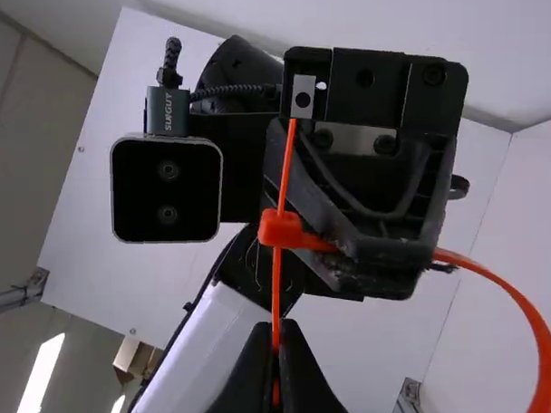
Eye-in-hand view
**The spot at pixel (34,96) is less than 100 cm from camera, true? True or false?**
False

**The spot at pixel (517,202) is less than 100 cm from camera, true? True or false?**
True

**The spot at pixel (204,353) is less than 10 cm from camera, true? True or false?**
False

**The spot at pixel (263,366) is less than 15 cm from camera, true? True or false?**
True

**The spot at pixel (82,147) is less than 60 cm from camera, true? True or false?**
False

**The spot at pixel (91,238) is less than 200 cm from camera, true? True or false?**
True

